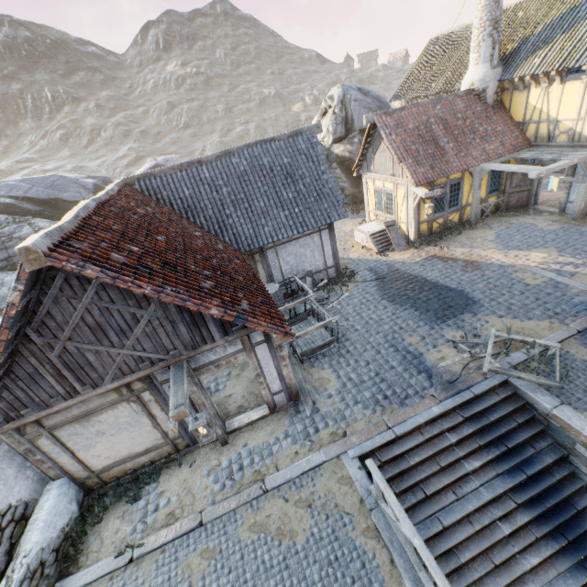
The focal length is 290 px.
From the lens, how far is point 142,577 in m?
5.61

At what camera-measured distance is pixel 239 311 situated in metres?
5.54

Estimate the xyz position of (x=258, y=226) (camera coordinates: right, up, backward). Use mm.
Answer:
(-1289, 2460, -10711)

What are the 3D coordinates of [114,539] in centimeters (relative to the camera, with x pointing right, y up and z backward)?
(-383, -525, -626)

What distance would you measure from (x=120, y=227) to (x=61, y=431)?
4467mm

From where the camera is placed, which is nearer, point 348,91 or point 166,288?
point 166,288

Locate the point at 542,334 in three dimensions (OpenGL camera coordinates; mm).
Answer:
(7046, -1155, -8305)

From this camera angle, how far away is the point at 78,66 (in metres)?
74.3

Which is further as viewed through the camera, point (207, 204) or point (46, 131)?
point (46, 131)

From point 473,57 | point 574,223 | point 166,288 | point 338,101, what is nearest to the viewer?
point 166,288

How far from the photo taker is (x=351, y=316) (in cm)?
1082

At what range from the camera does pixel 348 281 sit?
42.2 ft

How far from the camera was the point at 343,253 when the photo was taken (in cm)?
1536

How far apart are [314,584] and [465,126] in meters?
17.3

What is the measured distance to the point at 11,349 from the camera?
4621 mm

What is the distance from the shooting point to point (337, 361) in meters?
9.12

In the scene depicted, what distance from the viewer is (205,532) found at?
6004mm

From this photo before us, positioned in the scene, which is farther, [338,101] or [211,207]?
[338,101]

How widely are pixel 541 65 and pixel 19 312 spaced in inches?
745

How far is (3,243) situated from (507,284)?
997 inches

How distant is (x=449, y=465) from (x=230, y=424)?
213 inches

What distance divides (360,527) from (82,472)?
629cm

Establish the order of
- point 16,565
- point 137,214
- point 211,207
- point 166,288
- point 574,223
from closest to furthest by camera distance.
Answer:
1. point 166,288
2. point 16,565
3. point 137,214
4. point 211,207
5. point 574,223
